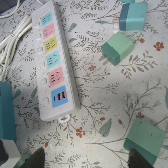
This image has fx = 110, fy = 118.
(1) what's the in-plane offset to the white power strip at (53, 62) from the tool tip's line
(in millimetres)
Solution: 70 mm to the left, 37 mm up
(2) The white power strip at (53, 62) — depth (millimetres)?
Solution: Around 234 mm
(3) For the teal socket block at (0, 109), what's the left/right correction for the gripper (millimetres)?
Solution: 202 mm to the left
(4) Along the gripper's pointing direction, would the teal socket block at (0, 109) lie beyond a 90 mm advance?
Solution: Yes
